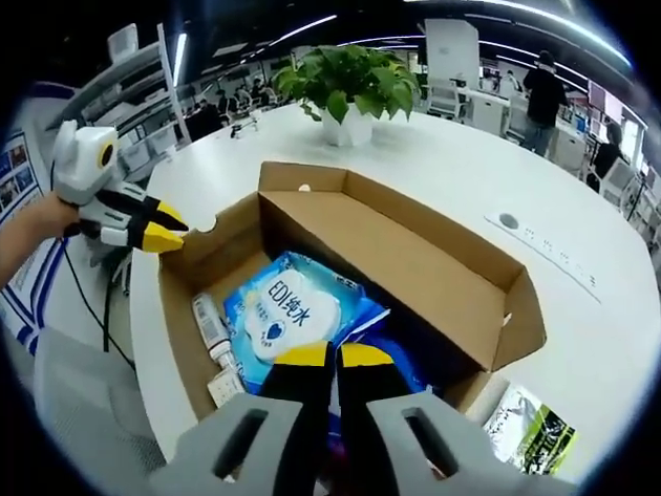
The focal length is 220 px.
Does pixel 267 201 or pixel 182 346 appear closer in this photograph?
pixel 182 346

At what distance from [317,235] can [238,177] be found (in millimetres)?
445

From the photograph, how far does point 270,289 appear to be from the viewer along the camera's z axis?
0.196 meters

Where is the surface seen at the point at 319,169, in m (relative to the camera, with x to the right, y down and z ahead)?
(-0.017, -0.117, 0.314)

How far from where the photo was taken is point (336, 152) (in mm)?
543

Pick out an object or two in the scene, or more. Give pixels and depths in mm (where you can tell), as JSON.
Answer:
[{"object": "small white tube", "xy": [212, 322], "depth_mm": 204}, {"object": "green-and-white packet", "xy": [527, 422]}, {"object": "open brown shoe box", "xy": [417, 259], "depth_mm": 203}, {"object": "potted plant", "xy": [348, 86], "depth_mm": 404}, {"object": "blue wipes pack", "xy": [291, 311], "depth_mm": 161}]

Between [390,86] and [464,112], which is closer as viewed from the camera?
[390,86]

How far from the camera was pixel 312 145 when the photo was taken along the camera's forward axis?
61.4 cm

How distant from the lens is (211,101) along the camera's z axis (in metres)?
4.497

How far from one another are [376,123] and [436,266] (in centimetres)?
71.7

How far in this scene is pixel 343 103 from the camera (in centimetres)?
39.4

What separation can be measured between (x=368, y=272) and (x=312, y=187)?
20.3 centimetres

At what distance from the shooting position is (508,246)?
251 millimetres

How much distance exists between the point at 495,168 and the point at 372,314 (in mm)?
543

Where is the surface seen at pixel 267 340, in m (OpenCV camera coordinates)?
(-0.048, 0.070, 0.152)

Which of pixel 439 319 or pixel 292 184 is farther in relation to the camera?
pixel 292 184

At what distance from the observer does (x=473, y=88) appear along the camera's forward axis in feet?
10.198

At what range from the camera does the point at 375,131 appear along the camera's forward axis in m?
0.648
